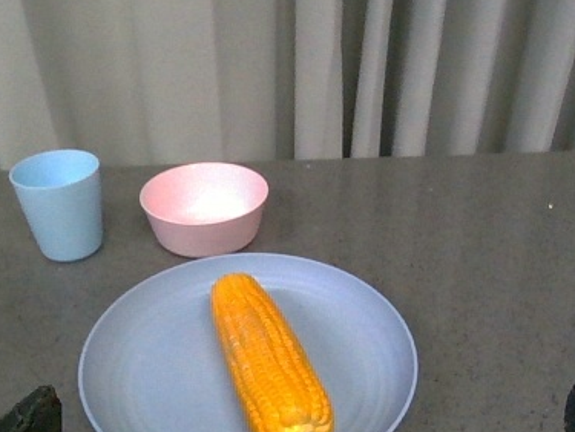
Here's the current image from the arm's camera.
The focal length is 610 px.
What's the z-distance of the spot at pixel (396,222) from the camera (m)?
0.607 metres
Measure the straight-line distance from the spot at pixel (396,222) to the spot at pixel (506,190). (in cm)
14.9 centimetres
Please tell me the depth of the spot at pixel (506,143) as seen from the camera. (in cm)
77.6 centimetres
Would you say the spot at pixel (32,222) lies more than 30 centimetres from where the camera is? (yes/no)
yes
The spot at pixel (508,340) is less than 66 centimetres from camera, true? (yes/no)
yes
